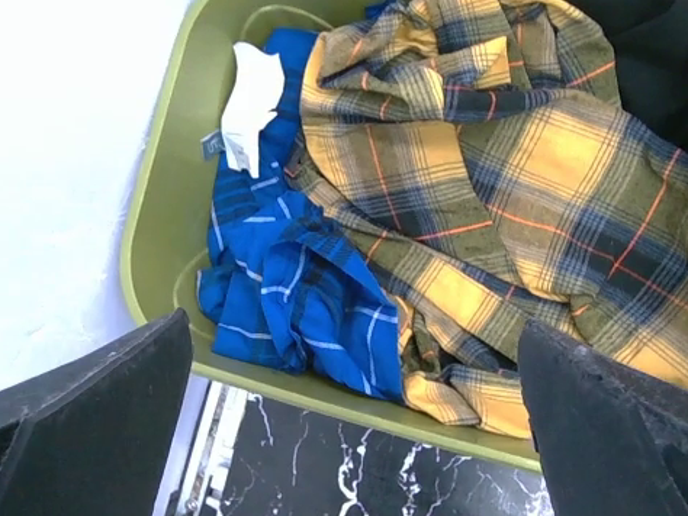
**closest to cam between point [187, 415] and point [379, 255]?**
point [379, 255]

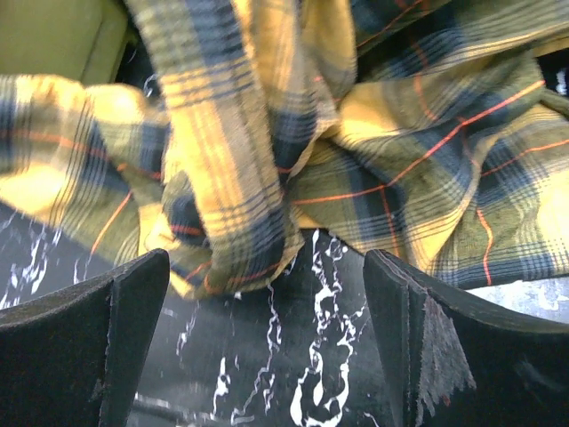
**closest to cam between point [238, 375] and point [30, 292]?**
point [238, 375]

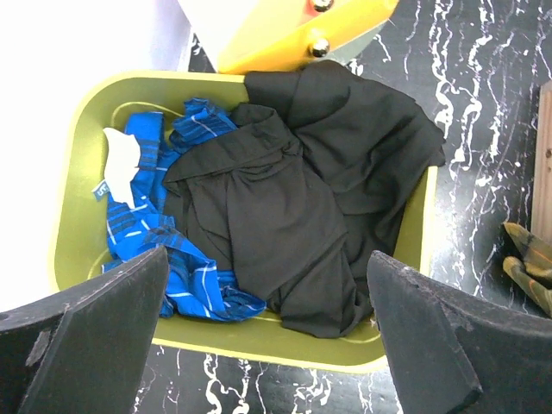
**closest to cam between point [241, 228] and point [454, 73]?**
point [241, 228]

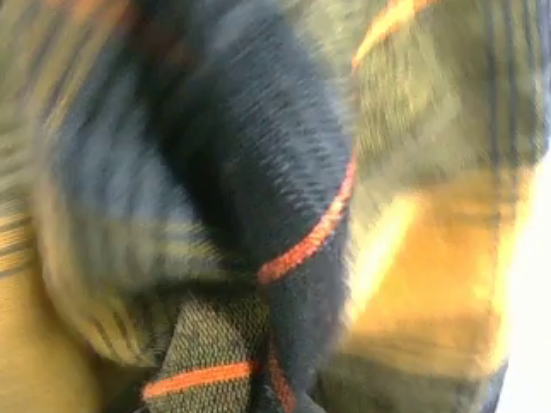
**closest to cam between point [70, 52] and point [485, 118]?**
point [70, 52]

